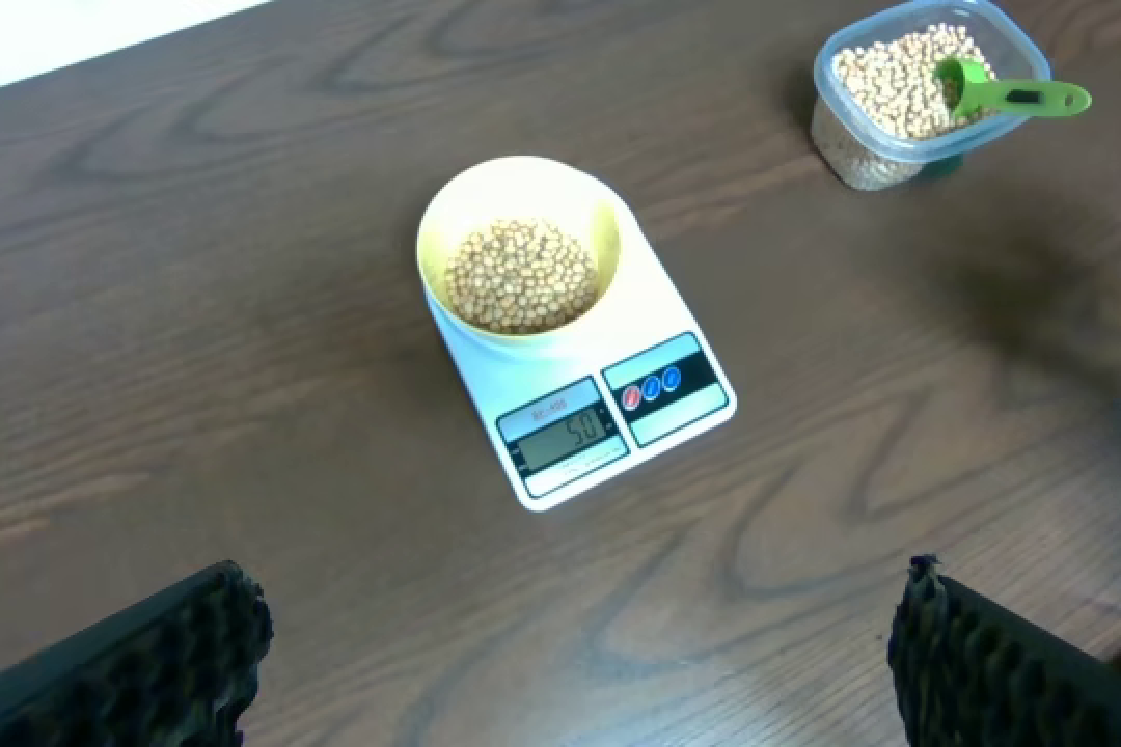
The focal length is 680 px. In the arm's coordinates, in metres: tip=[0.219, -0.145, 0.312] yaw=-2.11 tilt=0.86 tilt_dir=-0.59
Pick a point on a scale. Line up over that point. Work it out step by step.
Scale: at (603, 391)
Going straight down, the gripper lands at: (554, 646)
Error right in the image ≈ 0.027 m
Error up in the image ≈ 0.149 m
Image right, in the arm's axes = (cos(yaw), sin(yaw)) = (cos(-2.11), sin(-2.11)) = (-0.513, -0.858)
Image up, in the arm's axes = (-sin(yaw), cos(yaw)) = (0.858, -0.513)
Move = error right × image right + error up × image up = 0.027 × (-0.513, -0.858) + 0.149 × (0.858, -0.513) = (0.114, -0.100) m
New position = tip + move = (0.219, -0.145) + (0.114, -0.100) = (0.333, -0.245) m
Length of the move = √(0.114² + (-0.100)²) = 0.152 m
Lined up before the move (within 0.02 m)? 0.152 ≥ 0.02, so no
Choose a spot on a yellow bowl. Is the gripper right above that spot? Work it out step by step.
Yellow bowl: at (513, 187)
Going straight down, the gripper lands at: (554, 646)
Error right in the image ≈ -0.031 m
Error up in the image ≈ 0.261 m
Image right, in the arm's axes = (cos(yaw), sin(yaw)) = (cos(-2.11), sin(-2.11)) = (-0.513, -0.858)
Image up, in the arm's axes = (-sin(yaw), cos(yaw)) = (0.858, -0.513)
Move = error right × image right + error up × image up = -0.031 × (-0.513, -0.858) + 0.261 × (0.858, -0.513) = (0.240, -0.107) m
New position = tip + move = (0.219, -0.145) + (0.240, -0.107) = (0.459, -0.252) m
Length of the move = √(0.240² + (-0.107)²) = 0.263 m
Lined up (within 0.02 m)? 0.263 ≥ 0.02, so no
